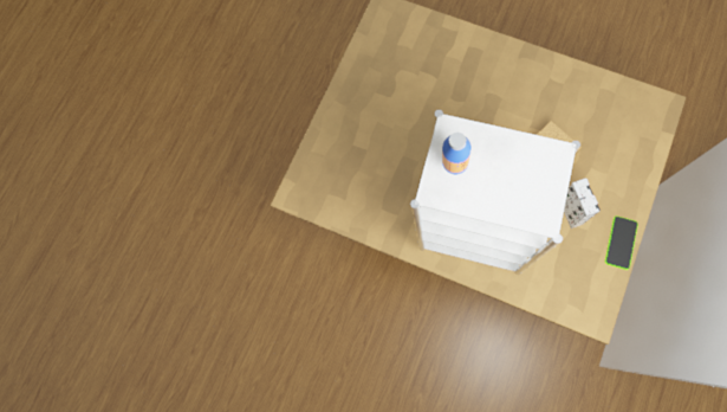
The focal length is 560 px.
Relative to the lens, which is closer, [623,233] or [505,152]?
[505,152]

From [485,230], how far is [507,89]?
687 millimetres

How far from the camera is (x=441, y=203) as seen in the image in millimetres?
1104

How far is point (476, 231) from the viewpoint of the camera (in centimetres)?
121.9

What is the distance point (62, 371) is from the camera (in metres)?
2.555

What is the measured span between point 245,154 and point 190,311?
737mm

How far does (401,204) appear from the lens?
1687 millimetres

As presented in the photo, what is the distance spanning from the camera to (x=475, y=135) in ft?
3.695

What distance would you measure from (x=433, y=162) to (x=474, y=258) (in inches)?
22.65

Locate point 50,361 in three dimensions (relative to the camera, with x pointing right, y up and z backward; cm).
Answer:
(-132.8, -66.0, -257.2)

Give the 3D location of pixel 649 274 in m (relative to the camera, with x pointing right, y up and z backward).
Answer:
(1.086, -0.260, -2.064)

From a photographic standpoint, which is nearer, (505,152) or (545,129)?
(505,152)

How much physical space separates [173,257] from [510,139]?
1912mm

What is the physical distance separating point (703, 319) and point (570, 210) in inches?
18.31

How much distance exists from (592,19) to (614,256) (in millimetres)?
1543

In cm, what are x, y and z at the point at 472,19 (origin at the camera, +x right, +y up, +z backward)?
(53.4, 91.5, -270.0)

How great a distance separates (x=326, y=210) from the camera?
1712mm

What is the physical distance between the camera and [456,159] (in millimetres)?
1022

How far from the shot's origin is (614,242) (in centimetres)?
157.3

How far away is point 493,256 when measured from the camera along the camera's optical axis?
1.474 meters
